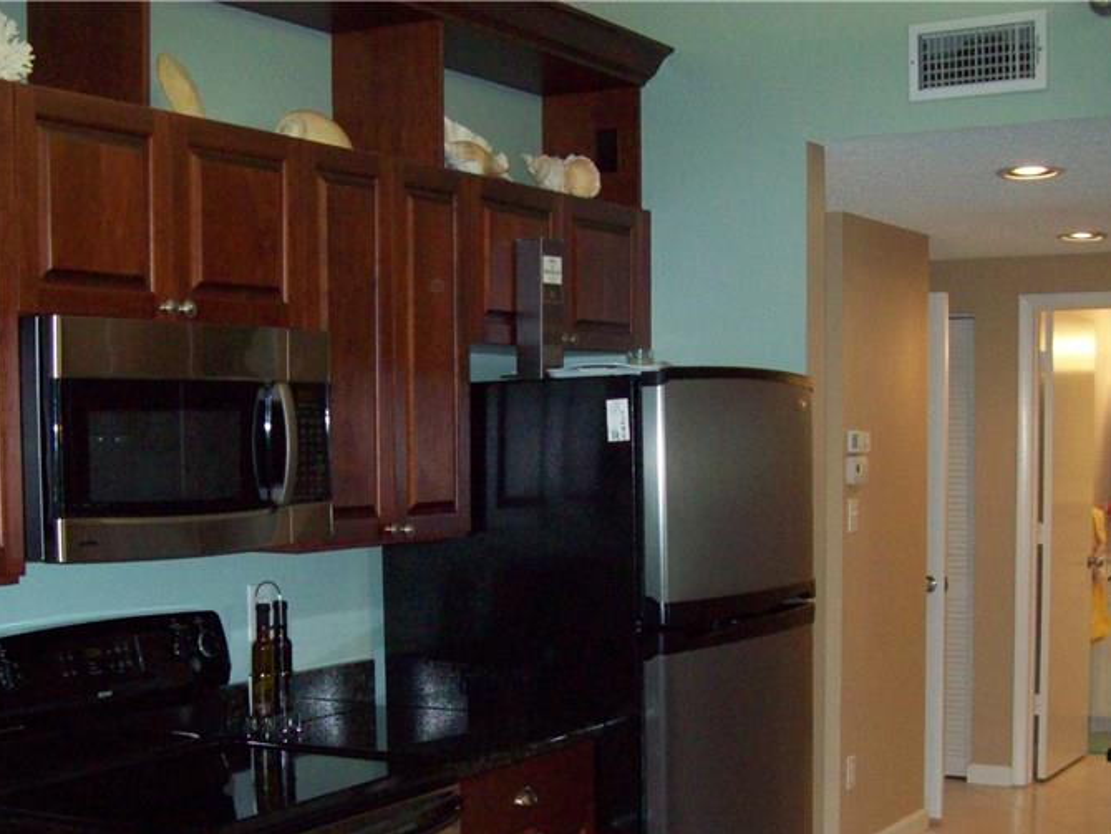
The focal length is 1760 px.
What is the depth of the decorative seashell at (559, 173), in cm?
442.0
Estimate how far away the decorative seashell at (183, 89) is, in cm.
339.7
